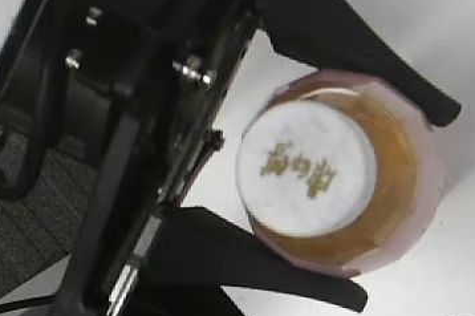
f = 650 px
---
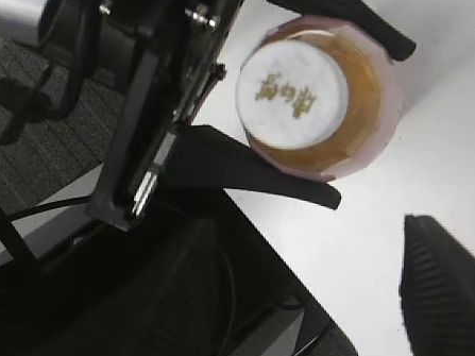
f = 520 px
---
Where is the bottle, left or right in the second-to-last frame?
Right.

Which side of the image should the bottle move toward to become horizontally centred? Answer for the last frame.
Left.

